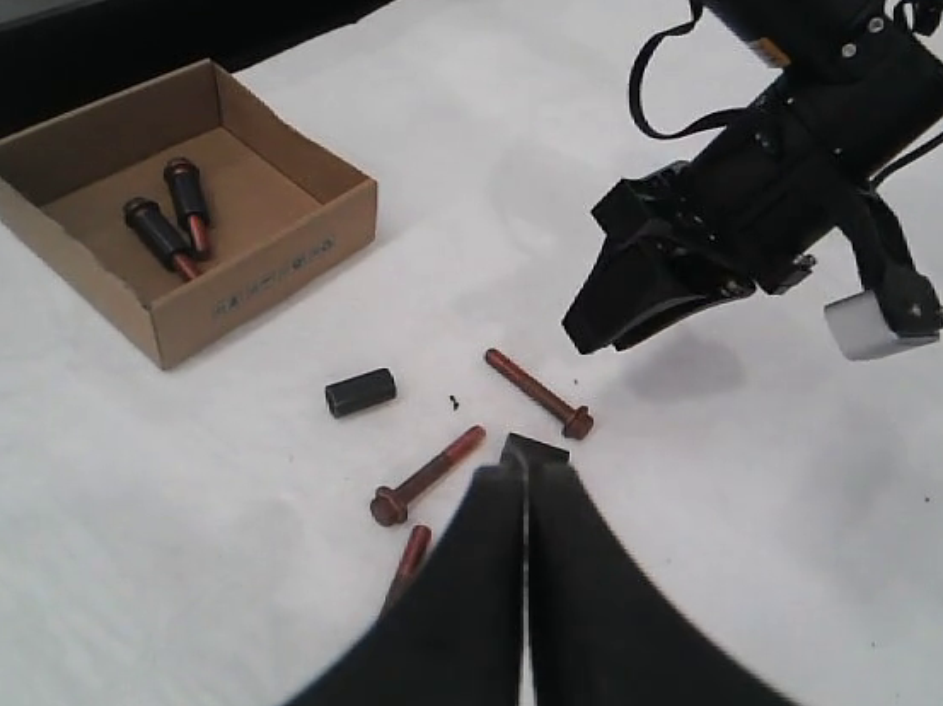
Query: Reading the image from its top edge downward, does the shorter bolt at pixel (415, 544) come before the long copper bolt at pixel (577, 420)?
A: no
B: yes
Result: A
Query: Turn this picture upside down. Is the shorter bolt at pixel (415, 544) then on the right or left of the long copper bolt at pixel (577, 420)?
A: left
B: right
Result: B
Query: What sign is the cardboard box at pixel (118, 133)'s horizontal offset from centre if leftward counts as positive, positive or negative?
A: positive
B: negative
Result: A
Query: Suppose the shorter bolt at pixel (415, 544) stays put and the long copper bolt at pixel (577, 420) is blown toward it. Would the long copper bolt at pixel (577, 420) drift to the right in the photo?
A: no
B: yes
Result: A
